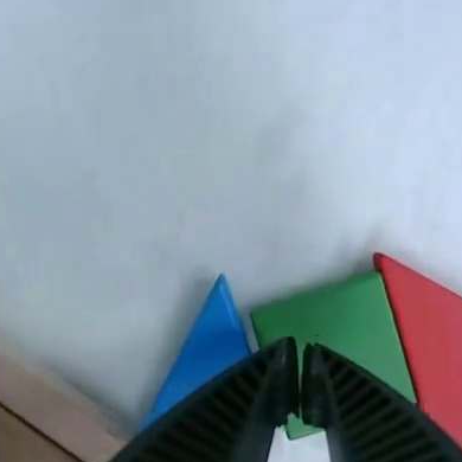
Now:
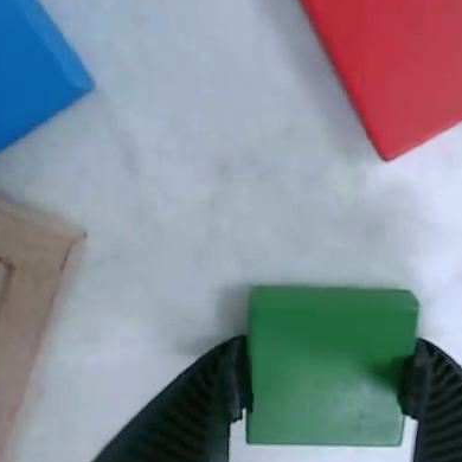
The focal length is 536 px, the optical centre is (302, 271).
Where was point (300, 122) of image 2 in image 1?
hidden
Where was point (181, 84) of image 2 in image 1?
hidden
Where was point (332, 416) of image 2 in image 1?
out of view
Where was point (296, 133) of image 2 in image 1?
hidden
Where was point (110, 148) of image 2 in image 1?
hidden
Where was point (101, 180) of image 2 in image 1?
hidden
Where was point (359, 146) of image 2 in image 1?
hidden
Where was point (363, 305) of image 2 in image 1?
out of view
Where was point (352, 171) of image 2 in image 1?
out of view
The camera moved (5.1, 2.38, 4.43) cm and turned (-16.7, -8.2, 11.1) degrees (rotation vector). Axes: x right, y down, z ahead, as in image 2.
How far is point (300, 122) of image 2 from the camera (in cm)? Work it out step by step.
In image 1: hidden, so can't triangulate
Estimated depth ≈ 11.2 cm
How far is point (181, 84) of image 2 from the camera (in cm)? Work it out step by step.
In image 1: hidden, so can't triangulate
Estimated depth ≈ 11.0 cm
